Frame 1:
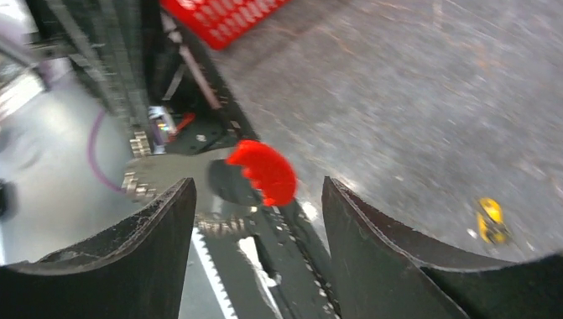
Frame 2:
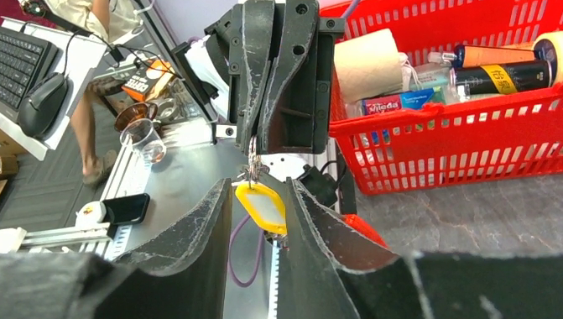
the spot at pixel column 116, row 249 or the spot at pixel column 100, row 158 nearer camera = spot at pixel column 116, row 249
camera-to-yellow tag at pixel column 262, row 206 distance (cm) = 16
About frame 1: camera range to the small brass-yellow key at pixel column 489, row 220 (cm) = 41
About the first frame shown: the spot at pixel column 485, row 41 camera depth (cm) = 48
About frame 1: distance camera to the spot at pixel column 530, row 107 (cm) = 44
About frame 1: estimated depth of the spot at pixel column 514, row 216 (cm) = 41
